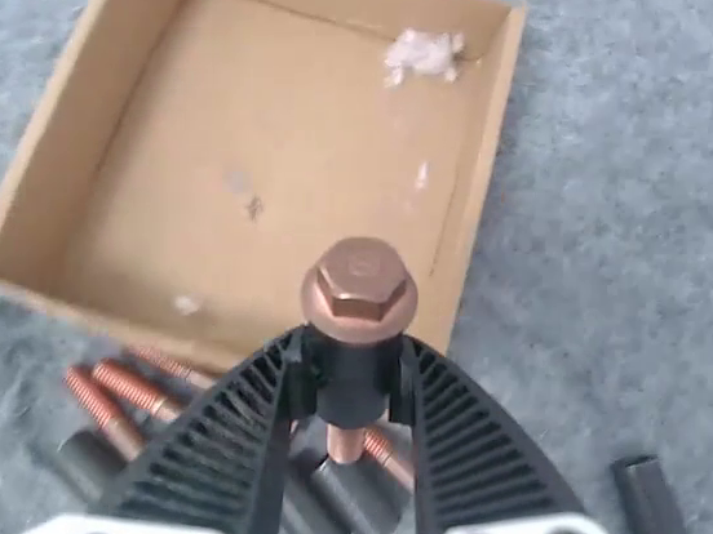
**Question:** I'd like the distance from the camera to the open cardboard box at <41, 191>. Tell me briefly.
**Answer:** Close to 21.5 centimetres.

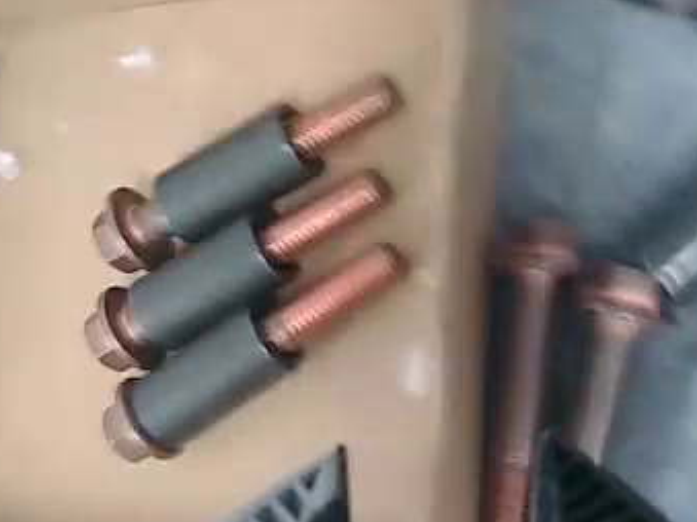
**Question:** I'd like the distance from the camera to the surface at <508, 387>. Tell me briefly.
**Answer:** Close to 17.8 centimetres.

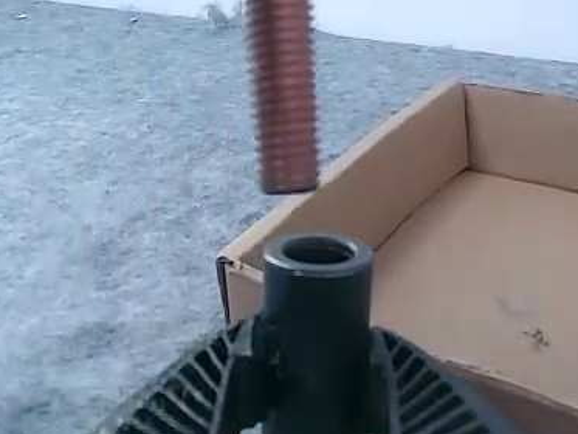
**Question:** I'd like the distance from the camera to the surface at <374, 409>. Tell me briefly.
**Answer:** Close to 11.6 centimetres.

